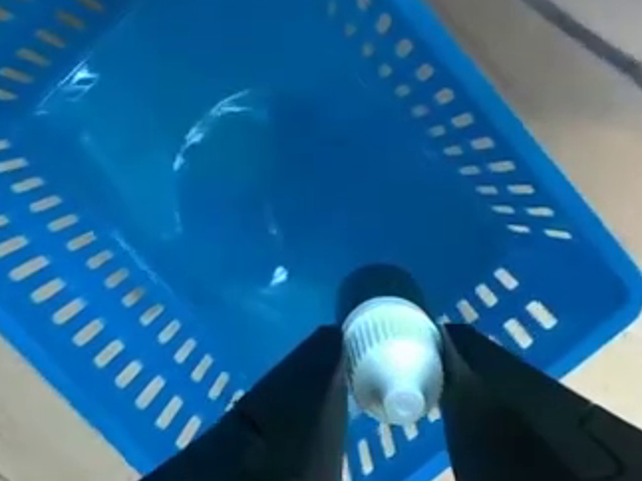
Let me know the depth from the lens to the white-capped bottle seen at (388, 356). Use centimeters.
9.6 cm
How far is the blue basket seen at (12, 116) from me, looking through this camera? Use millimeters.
180 mm
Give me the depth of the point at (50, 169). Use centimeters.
18.5 cm
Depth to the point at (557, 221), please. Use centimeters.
14.4 cm
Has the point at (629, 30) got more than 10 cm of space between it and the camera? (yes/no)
yes
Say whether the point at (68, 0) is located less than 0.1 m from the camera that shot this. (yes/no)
no
